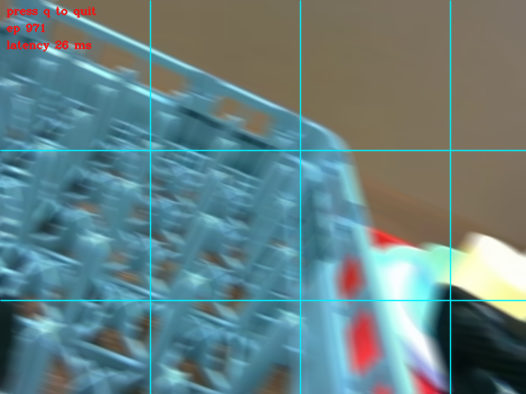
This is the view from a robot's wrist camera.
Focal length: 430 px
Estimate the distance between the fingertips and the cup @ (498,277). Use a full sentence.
Measured at the fingertips, my distance to the cup @ (498,277) is 35.5 cm.
